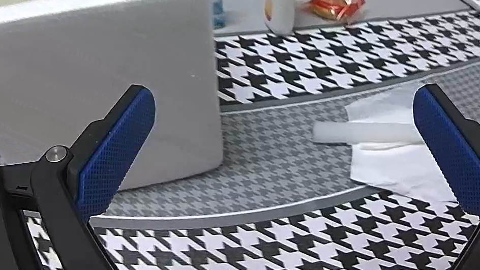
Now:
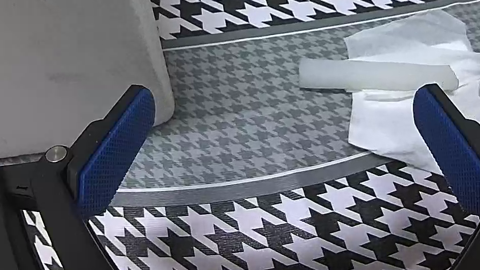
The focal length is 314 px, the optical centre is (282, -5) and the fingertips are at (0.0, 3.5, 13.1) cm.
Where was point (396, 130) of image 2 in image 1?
[385, 169]
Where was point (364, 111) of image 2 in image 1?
[361, 157]
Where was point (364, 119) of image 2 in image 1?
[361, 163]
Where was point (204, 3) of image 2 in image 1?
[234, 78]
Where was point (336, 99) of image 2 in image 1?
[341, 150]
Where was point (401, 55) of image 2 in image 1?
[388, 117]
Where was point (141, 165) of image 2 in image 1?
[198, 198]
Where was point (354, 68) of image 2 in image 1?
[353, 127]
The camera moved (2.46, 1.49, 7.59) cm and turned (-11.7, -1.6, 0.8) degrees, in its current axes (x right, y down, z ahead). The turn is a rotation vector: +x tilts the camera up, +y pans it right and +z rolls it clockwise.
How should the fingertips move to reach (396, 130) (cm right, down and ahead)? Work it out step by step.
In image 1: (385, 169)
Lens distortion: too large to triangulate
Depth by eye ≈ 16.2 cm
Right of the camera ≈ 6.6 cm
Down from the camera ≈ 7.8 cm
Offset = (right, down, depth) - fingertips = (6.6, 7.8, 16.2) - (0.0, 3.5, 13.1) = (6.6, 4.3, 3.1) cm
If I closed now, would that point be between the fingertips? no
